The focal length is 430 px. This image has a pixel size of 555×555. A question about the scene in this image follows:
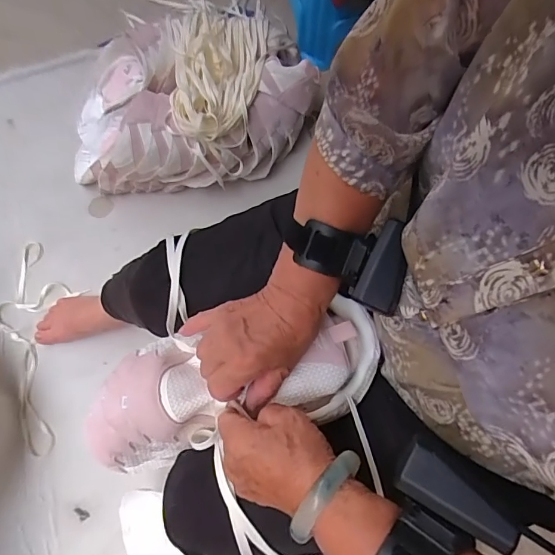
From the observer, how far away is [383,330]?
1.184 feet

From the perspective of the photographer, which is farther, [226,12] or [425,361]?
[226,12]

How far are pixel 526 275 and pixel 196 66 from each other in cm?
72.4

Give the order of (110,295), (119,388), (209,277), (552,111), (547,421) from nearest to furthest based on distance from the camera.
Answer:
(552,111)
(547,421)
(119,388)
(209,277)
(110,295)

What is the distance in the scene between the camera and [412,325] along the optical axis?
0.334 metres

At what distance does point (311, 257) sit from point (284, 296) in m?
0.042

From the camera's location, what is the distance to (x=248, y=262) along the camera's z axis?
412 millimetres

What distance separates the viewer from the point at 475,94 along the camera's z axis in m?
0.237

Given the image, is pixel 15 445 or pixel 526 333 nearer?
pixel 526 333

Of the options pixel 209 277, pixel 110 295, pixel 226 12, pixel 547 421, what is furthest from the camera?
pixel 226 12

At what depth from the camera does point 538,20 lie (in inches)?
7.75

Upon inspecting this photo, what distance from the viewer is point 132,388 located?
1.203 feet

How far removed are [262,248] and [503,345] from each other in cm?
23.4

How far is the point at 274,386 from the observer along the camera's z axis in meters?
0.359

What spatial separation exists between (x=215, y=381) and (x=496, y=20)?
29.6 cm

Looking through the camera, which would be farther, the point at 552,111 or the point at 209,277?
the point at 209,277

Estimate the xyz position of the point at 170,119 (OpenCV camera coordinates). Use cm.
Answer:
(-18.6, -27.6, 73.6)

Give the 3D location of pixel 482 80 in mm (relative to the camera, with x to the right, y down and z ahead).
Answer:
(113, -109, 231)

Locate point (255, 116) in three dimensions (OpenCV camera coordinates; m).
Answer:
(-0.038, -0.286, 0.750)

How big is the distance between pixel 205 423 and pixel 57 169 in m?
0.706

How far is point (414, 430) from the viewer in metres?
0.382

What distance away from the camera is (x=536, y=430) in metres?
0.222

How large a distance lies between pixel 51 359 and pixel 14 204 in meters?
0.316
